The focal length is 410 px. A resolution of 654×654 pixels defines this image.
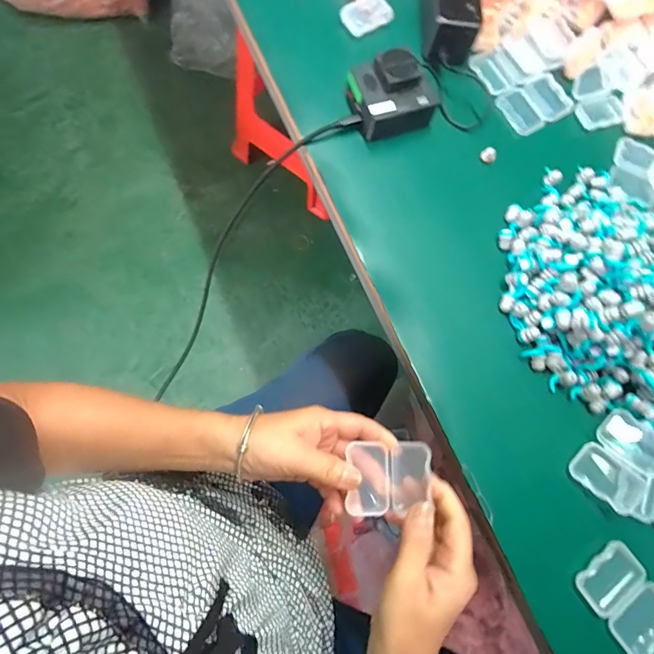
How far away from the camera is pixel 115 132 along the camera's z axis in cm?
122.5

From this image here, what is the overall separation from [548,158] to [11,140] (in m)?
1.43

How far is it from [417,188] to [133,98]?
119.9 cm

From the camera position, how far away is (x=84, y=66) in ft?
4.16

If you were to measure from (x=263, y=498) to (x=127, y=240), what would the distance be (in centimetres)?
97.8

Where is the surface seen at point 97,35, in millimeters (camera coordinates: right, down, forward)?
(-743, -945, 1312)

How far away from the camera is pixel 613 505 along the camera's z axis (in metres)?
0.35

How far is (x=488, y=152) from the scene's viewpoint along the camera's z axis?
1.435ft

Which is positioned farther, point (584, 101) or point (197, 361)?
point (197, 361)

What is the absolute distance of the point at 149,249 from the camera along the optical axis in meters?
1.15

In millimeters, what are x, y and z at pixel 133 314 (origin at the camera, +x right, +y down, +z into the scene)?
(-534, -35, 1118)

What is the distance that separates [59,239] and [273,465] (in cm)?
114.6

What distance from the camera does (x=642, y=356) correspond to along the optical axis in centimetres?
35.5

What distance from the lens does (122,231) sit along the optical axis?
1158 millimetres

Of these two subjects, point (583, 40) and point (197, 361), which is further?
point (197, 361)

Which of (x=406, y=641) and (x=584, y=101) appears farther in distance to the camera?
(x=584, y=101)

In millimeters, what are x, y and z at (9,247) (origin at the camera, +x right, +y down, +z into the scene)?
(-887, -222, 1133)

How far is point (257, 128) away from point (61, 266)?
0.67m

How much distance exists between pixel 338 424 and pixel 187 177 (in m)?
1.10

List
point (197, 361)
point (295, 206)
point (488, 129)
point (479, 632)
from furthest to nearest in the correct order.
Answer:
point (295, 206), point (197, 361), point (479, 632), point (488, 129)

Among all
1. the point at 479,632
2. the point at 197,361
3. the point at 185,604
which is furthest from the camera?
the point at 197,361

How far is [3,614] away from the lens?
6.48 inches

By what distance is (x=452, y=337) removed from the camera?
0.40 m
